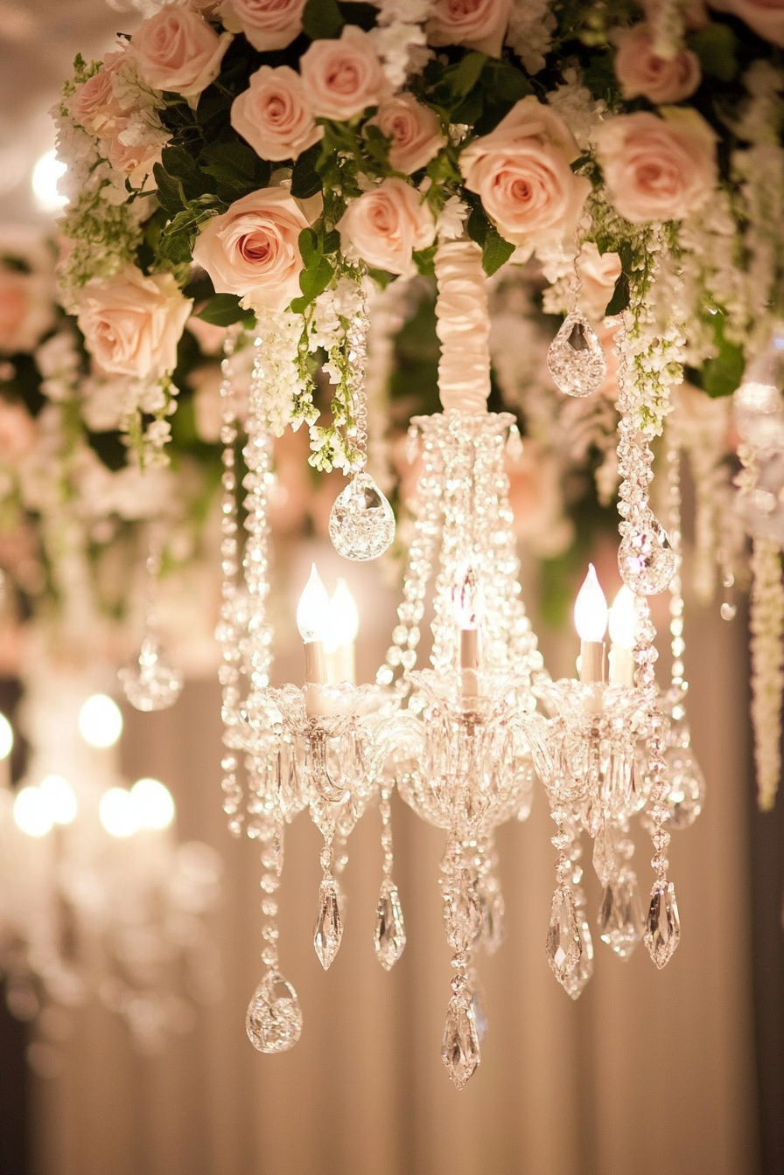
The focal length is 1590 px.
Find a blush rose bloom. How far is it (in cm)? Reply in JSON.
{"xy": [527, 174], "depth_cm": 93.7}
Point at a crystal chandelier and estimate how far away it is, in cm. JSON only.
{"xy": [465, 686], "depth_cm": 99.2}
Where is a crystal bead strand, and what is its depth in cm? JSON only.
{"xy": [229, 587], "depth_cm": 118.3}
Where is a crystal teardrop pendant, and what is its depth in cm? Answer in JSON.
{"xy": [461, 1040], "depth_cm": 102.0}
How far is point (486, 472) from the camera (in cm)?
107.9
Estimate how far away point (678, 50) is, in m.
0.913
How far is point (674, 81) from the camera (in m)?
0.919
